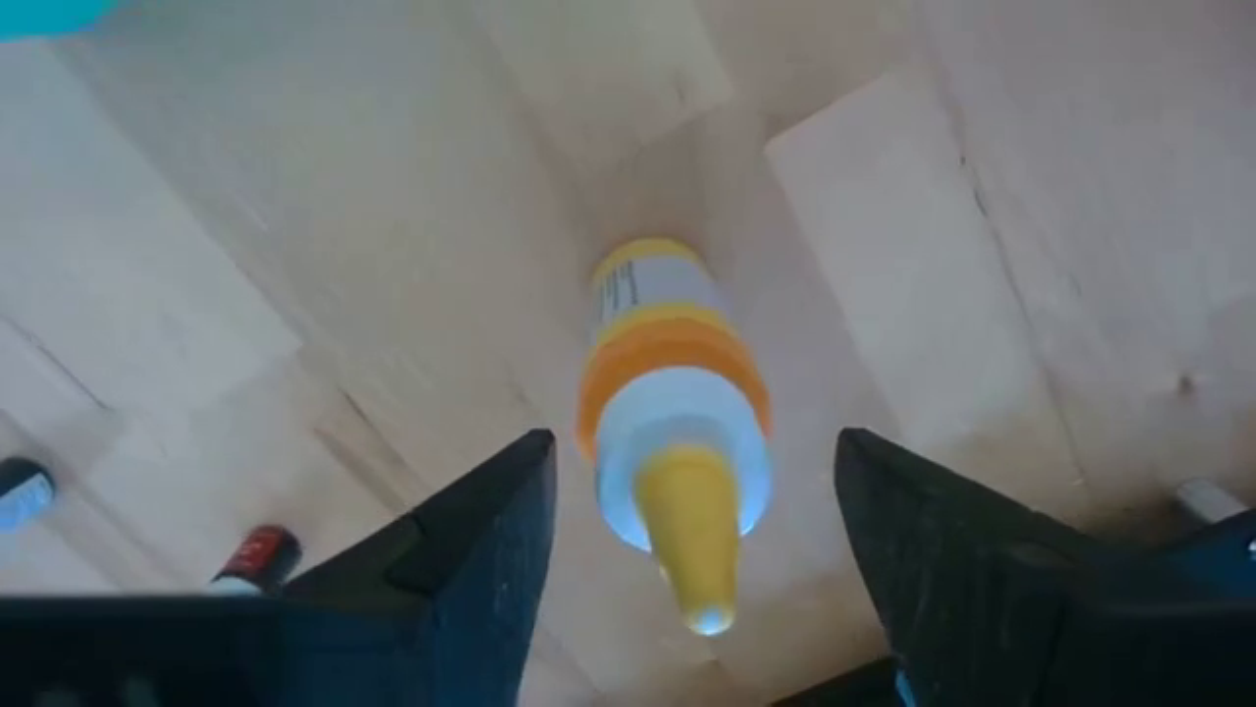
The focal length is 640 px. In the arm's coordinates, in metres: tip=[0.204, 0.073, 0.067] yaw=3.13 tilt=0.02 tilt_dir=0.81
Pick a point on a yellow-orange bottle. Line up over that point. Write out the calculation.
Yellow-orange bottle: pixel (674, 421)
Going straight down, the gripper lands at: (688, 461)
Gap right in the image ≈ -0.003 m
Gap up in the image ≈ 0.014 m
Image right, in the arm's axes = (cos(yaw), sin(yaw)) = (cos(3.13), sin(3.13)) = (-1.000, 0.012)
Image up, in the arm's axes = (-sin(yaw), cos(yaw)) = (-0.012, -1.000)
Move = gap right · image right + gap up · image up = -0.003 · (-1.000, 0.012) + 0.014 · (-0.012, -1.000) = (0.003, -0.014) m
New position = tip + move = (0.204, 0.073) + (0.003, -0.014) = (0.207, 0.059) m
Length of the move = √(0.003² + (-0.014)²) = 0.014 m
Lined up before moving (within 0.02 m)? 0.014 < 0.02, so yes
